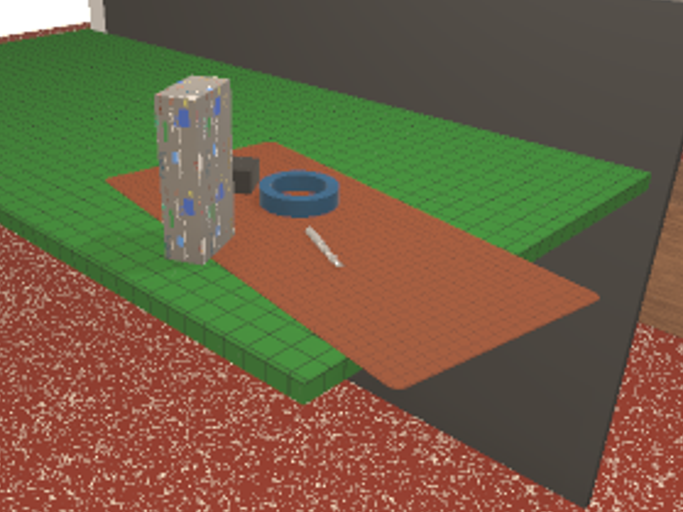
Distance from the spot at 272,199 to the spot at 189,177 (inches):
7.6
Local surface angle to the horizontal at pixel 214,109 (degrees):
90
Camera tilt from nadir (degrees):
63
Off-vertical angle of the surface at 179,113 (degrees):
0
